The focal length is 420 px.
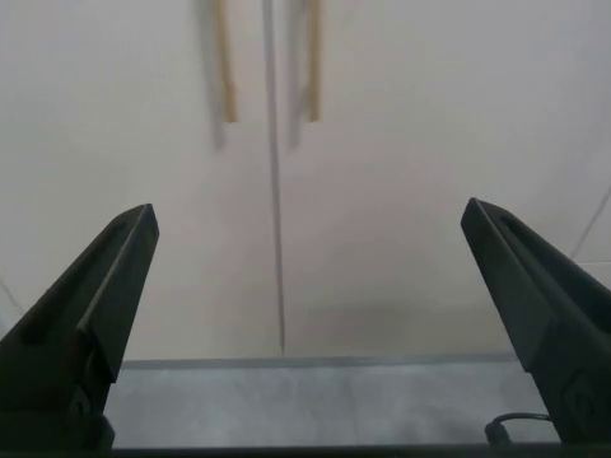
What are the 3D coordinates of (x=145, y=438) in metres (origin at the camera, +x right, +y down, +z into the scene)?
(-0.289, 0.378, 0.723)

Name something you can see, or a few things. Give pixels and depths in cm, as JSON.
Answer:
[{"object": "double cabinet doors", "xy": [271, 191], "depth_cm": 45.3}]

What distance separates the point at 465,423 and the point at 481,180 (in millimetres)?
510

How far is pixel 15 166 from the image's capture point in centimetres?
40.5

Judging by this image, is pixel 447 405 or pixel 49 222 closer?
pixel 49 222

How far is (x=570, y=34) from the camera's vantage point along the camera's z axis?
36.7 centimetres

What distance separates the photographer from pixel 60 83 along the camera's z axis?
0.35 metres

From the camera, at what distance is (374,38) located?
353 millimetres

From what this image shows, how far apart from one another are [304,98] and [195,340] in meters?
0.43

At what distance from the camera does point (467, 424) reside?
758mm

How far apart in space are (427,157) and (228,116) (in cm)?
20.8

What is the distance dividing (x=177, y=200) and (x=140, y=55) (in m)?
0.16

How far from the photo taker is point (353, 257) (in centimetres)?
53.8

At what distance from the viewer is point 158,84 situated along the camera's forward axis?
361 mm

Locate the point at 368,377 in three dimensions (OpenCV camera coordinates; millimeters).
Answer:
(124, 295, 828)

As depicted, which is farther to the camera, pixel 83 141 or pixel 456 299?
pixel 456 299

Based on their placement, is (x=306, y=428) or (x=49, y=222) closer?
(x=49, y=222)

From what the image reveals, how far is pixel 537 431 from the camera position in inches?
29.65
